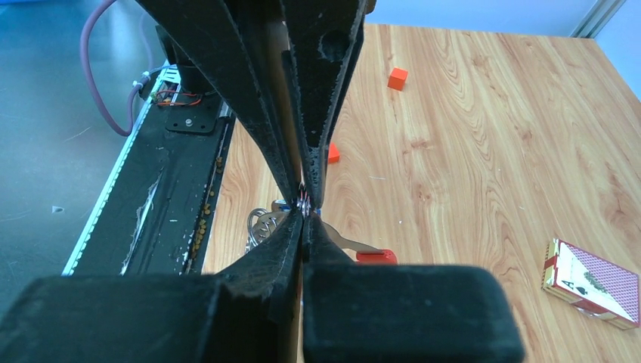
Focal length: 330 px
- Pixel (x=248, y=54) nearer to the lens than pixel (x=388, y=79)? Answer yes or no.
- yes
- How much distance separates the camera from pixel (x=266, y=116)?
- 10.0 cm
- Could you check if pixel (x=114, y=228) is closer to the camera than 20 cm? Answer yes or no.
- no
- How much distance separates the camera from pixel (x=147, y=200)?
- 40.9 cm
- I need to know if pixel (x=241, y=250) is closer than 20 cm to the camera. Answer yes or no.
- no
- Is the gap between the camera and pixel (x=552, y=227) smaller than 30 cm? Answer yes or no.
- no
